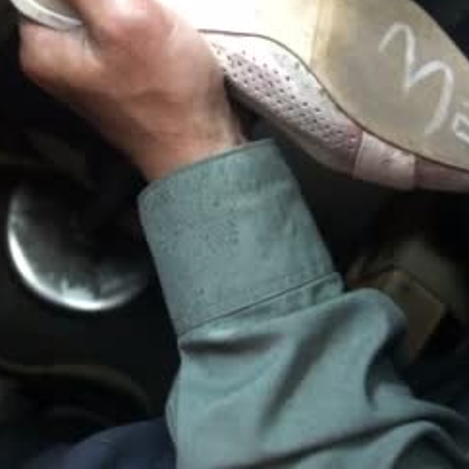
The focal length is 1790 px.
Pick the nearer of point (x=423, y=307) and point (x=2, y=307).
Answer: point (x=423, y=307)
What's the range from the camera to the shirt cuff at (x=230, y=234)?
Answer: ~91.6cm
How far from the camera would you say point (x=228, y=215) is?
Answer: ~92.1cm
